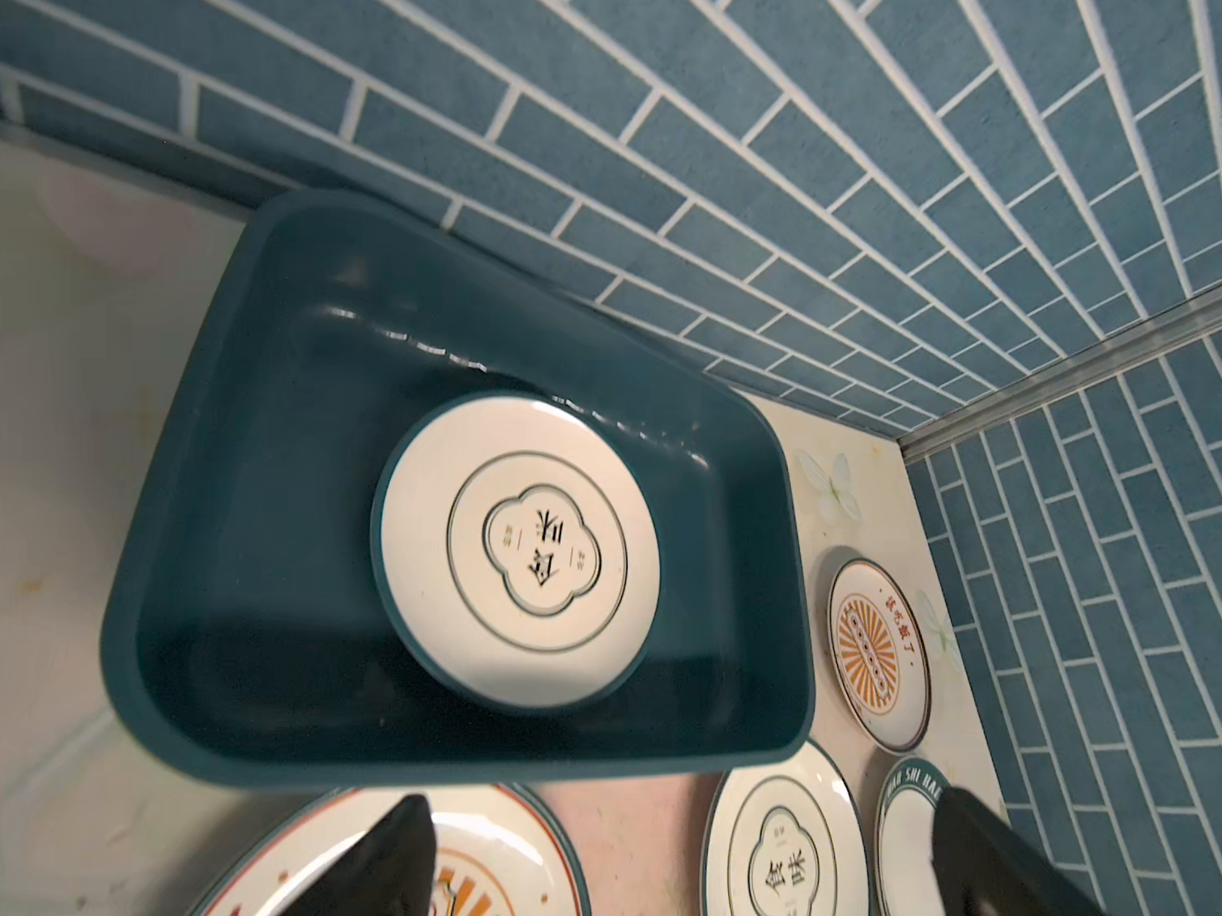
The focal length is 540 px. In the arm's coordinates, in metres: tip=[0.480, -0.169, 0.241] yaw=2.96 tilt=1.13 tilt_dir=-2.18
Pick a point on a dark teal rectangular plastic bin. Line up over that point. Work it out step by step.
Dark teal rectangular plastic bin: pixel (267, 683)
Going straight down, the gripper lands at: (348, 820)
Error right in the picture: about -0.044 m
Error up in the picture: about 0.050 m
Picture right, in the arm's axes = (cos(yaw), sin(yaw)) = (cos(2.96), sin(2.96)) = (-0.984, 0.181)
Picture up, in the arm's axes = (-sin(yaw), cos(yaw)) = (-0.181, -0.984)
Move = error right * picture right + error up * picture up = -0.044 * (-0.984, 0.181) + 0.050 * (-0.181, -0.984) = (0.034, -0.057) m
Goal = tip + move = (0.480, -0.169) + (0.034, -0.057) = (0.514, -0.226) m
Distance to move = sqrt(0.034^2 + (-0.057)^2) = 0.066 m
Already lined up (within 0.02 m)? 0.066 >= 0.02, so no
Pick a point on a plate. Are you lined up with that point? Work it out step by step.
Plate: pixel (785, 868)
Going straight down, the gripper lands at: (348, 820)
Error right in the picture: about 0.304 m
Error up in the picture: about -0.034 m
Picture right, in the arm's axes = (cos(yaw), sin(yaw)) = (cos(2.96), sin(2.96)) = (-0.984, 0.181)
Picture up, in the arm's axes = (-sin(yaw), cos(yaw)) = (-0.181, -0.984)
Move = error right * picture right + error up * picture up = 0.304 * (-0.984, 0.181) + (-0.034) * (-0.181, -0.984) = (-0.293, 0.088) m
Goal = tip + move = (0.480, -0.169) + (-0.293, 0.088) = (0.187, -0.081) m
Distance to move = sqrt((-0.293)^2 + 0.088^2) = 0.306 m
Lined up (within 0.02 m)? 0.306 >= 0.02, so no
